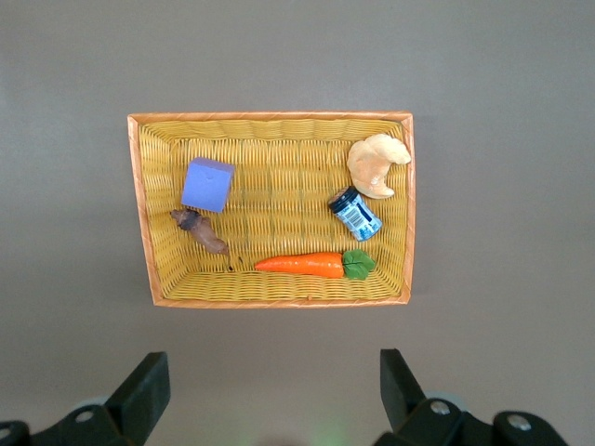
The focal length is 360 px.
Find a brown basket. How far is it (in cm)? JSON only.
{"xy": [288, 155], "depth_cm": 55.9}
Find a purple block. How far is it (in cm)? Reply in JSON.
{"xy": [207, 185], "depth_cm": 49.9}
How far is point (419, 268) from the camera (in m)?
0.599
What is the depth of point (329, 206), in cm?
55.6
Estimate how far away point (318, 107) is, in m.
0.547
